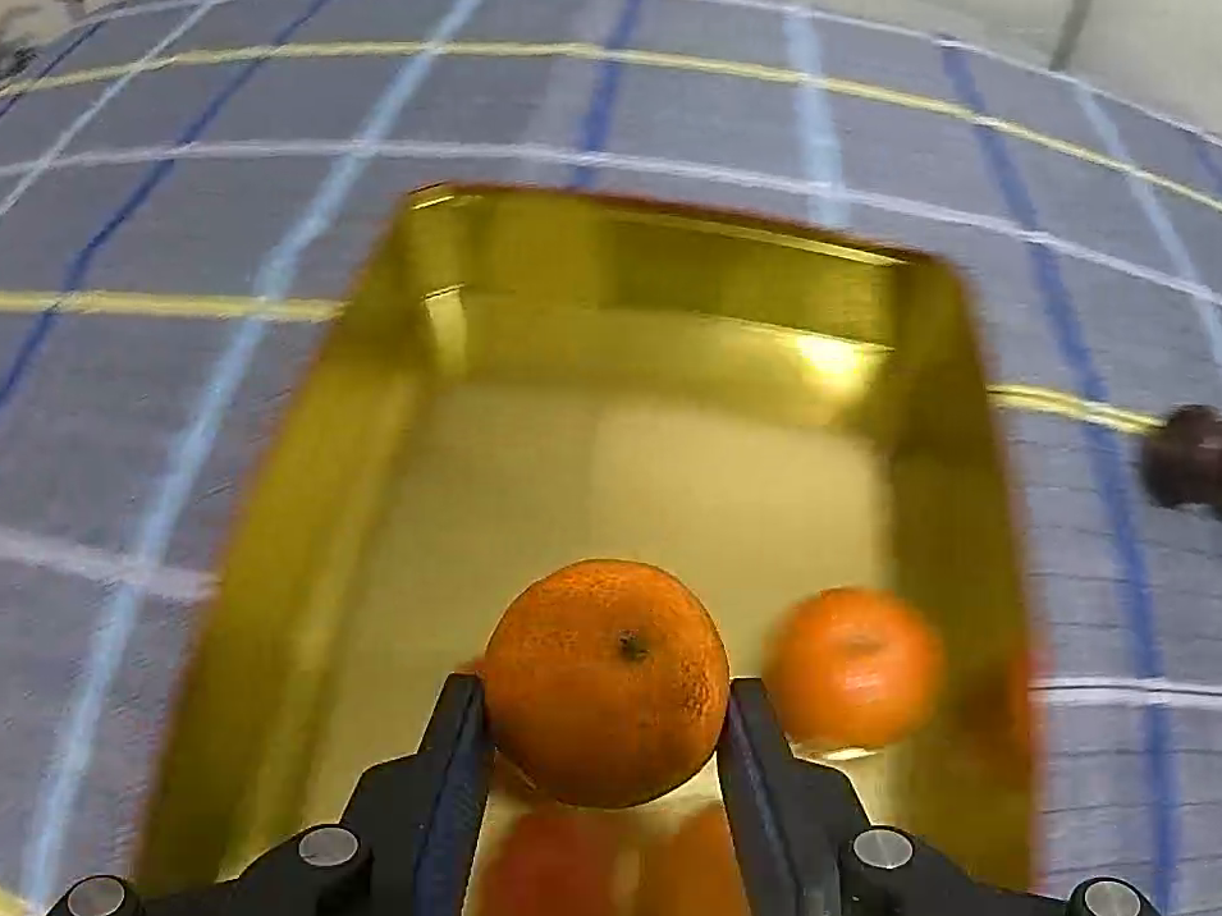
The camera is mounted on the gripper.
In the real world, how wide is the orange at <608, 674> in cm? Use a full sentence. The true width of the orange at <608, 674> is 3.5 cm.
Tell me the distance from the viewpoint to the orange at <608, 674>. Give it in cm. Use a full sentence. The distance from the camera to the orange at <608, 674> is 10.5 cm.
